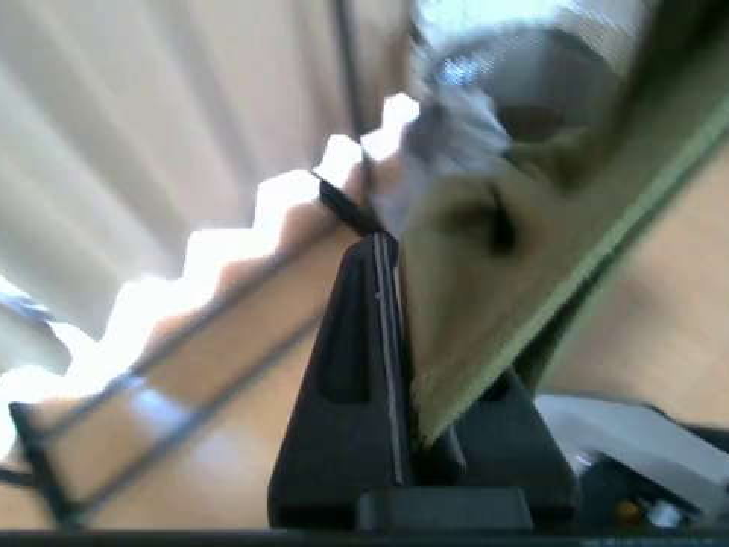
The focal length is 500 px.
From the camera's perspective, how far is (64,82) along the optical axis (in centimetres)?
64.5

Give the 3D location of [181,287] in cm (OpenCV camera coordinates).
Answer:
(-37.6, 3.0, 100.7)

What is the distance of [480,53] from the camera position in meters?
0.903

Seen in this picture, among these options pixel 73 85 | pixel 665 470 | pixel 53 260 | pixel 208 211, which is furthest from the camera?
pixel 208 211

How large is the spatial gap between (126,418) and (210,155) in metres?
0.499

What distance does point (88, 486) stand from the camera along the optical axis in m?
0.838

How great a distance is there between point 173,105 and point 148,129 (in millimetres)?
57

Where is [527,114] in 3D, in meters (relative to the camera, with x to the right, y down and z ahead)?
(0.327, -0.319, 1.001)

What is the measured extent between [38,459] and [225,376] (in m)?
0.354

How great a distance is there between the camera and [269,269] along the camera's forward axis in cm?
101.6

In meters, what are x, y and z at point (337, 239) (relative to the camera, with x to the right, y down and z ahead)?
(-0.057, -0.071, 1.041)

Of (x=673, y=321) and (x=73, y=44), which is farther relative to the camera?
(x=673, y=321)

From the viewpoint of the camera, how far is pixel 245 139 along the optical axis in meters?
0.920

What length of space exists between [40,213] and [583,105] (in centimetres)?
90.0

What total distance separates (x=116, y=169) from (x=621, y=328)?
0.899 meters

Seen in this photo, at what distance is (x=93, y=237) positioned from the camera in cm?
82.0

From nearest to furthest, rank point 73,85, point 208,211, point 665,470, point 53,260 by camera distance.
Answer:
point 665,470 < point 73,85 < point 53,260 < point 208,211

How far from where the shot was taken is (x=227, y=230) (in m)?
1.025

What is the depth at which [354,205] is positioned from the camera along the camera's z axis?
1.042 meters

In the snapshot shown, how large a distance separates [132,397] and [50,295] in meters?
0.234

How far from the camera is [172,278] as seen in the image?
993 mm

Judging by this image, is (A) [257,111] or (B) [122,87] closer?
(B) [122,87]
